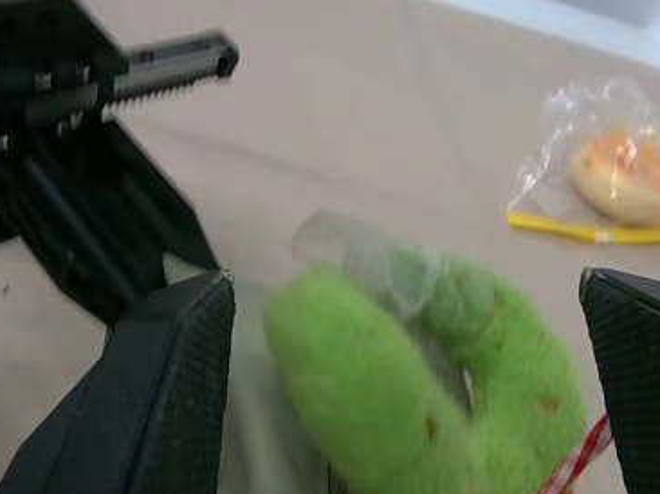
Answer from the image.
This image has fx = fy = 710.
> Pick the nearer of the spot at (132, 145) and the spot at (529, 384).
spot at (529, 384)
> what is distance of the spot at (24, 201) to the camera
(in m) Just the number.
0.159
> I'd like to know the distance between the spot at (29, 134) and the spot at (24, 201). (in m) Just the number.
0.015
> Need depth of the spot at (453, 325) from the camera. (in m) Just the number.
0.140
> Can you tell if the spot at (213, 38) is more than 0.089m away from the camera? True or false?
True.
> What's the camera depth reading for the spot at (132, 62), in m? Just the number.
0.173
> what depth is the spot at (29, 134) at
(in m) Just the number.
0.159
> If you stretched a string from the spot at (213, 38) straight to the spot at (132, 62), how long would it be, in m? Just the number.
0.031
